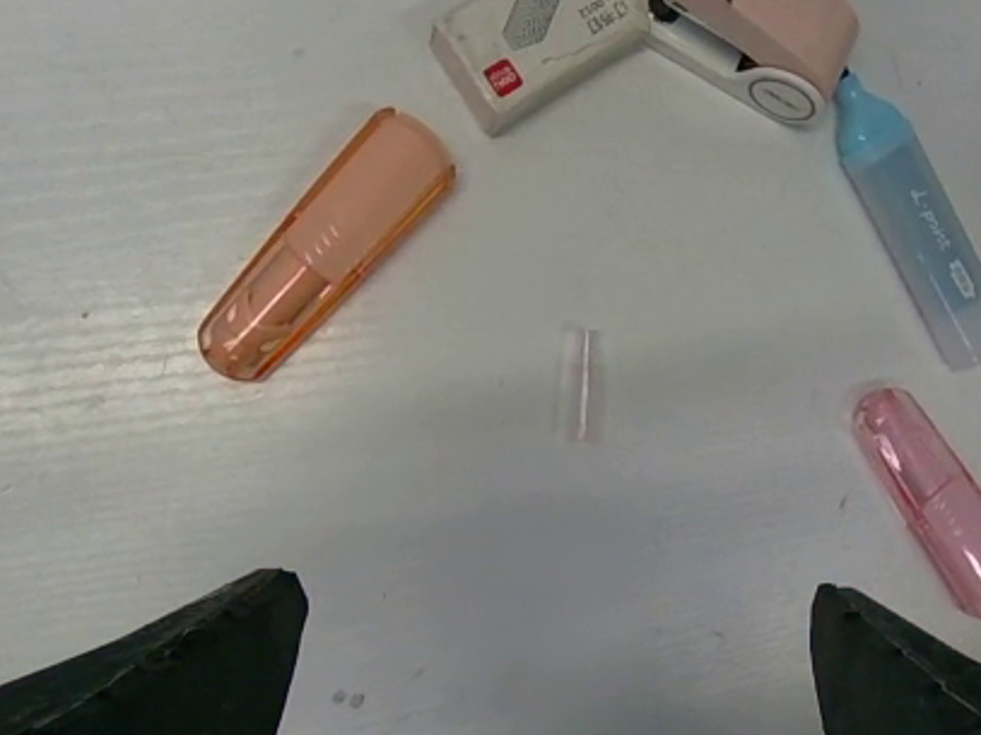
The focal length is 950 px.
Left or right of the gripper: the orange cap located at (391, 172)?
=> Left
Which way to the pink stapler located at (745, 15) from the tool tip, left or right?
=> Right
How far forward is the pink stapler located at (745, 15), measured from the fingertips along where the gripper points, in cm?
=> Approx. 17.2 centimetres
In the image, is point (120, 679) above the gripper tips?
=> No
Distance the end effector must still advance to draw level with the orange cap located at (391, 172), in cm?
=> Approx. 14.2 centimetres
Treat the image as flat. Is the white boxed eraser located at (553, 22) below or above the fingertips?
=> Above
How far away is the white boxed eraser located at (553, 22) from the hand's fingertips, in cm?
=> Approx. 17.8 centimetres
